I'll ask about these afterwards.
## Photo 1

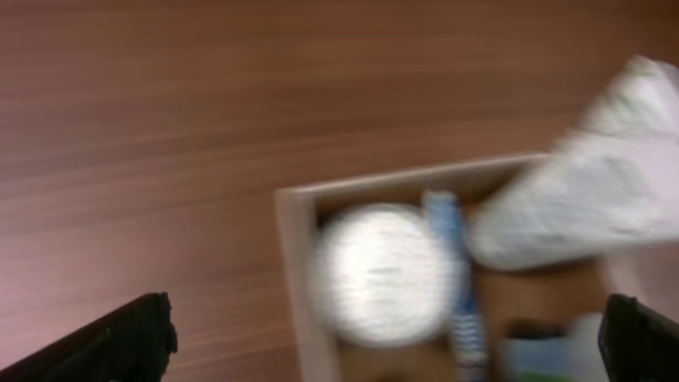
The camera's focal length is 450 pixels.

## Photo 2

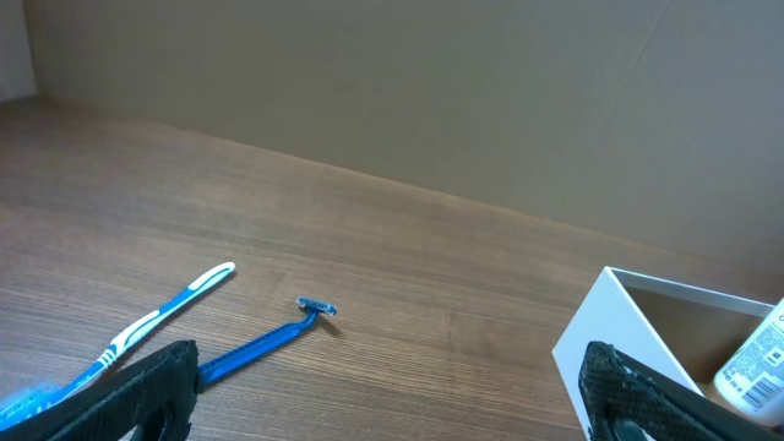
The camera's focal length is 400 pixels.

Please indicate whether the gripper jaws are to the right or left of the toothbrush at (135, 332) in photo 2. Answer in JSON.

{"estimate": "right"}

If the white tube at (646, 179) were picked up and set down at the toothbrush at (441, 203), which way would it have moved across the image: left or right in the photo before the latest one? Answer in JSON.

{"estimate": "left"}

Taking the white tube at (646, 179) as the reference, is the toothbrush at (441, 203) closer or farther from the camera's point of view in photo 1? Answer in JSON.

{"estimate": "farther"}

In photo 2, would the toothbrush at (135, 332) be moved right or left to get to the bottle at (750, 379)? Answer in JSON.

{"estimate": "right"}

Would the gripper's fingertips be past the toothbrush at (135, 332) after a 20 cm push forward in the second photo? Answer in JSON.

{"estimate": true}

